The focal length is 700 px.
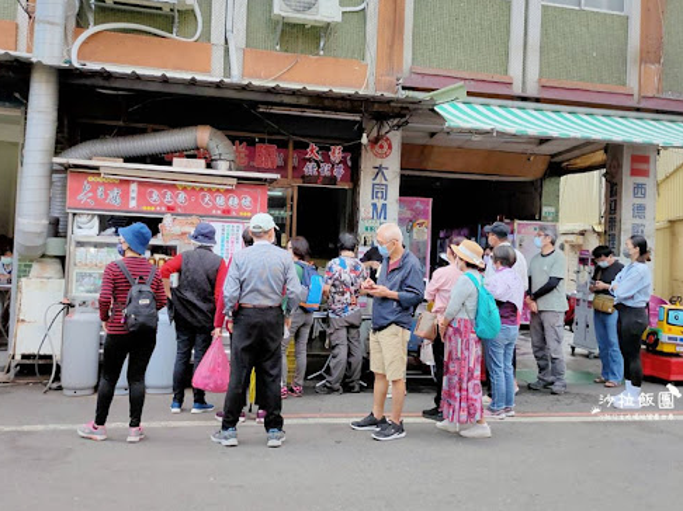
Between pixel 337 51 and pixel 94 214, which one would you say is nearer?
pixel 94 214

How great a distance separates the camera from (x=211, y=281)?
7.22 meters

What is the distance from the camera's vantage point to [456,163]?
13.3 meters

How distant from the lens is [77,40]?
978cm

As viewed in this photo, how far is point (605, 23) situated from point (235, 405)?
9.83 m

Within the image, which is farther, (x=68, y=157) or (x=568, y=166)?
(x=568, y=166)

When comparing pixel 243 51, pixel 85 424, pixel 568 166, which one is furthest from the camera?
pixel 568 166

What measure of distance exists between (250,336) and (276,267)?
0.62 m

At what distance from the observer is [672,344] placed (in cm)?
945

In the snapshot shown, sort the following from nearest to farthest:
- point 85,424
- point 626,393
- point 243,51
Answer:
point 85,424, point 626,393, point 243,51

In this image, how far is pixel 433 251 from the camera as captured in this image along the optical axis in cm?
1551

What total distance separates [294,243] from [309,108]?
10.2 ft

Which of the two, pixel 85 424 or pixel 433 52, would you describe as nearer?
pixel 85 424

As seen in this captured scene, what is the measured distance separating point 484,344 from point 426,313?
31.5 inches

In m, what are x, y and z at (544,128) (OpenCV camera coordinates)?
(2.90, -1.81, 9.90)

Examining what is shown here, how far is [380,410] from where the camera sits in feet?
21.6

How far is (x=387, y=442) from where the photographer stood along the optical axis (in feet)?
20.6

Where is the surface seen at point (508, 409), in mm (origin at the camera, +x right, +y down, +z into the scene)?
(1765, 1629, 7437)

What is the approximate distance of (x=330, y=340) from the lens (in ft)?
27.9

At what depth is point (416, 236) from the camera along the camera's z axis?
510 inches

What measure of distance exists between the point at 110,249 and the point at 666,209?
18.7 metres

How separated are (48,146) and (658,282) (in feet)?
63.1

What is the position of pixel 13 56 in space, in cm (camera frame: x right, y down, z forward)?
(-387, -235, 836)
